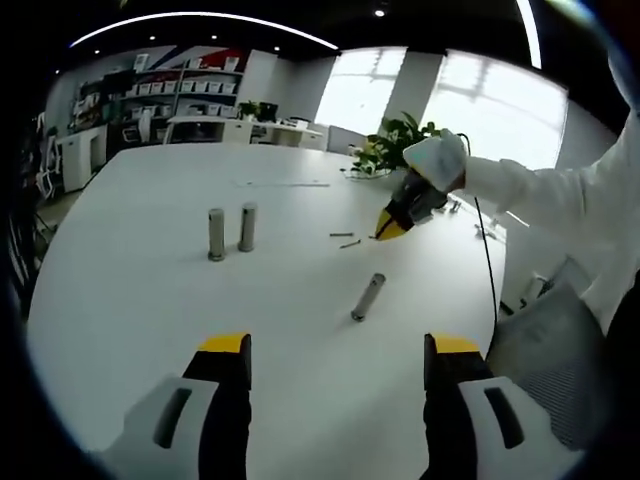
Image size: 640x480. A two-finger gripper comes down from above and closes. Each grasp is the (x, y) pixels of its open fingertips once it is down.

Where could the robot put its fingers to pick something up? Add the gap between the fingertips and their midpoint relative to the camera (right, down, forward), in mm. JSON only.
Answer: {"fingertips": [[200, 234], [231, 234]], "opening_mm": 41, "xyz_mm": [-144, -12, 229]}

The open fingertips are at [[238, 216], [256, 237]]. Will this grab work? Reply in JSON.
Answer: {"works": true}

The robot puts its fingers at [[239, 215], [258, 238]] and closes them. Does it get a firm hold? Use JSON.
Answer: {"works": true}

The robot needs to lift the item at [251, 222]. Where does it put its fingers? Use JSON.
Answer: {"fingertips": [[232, 225], [263, 227]]}

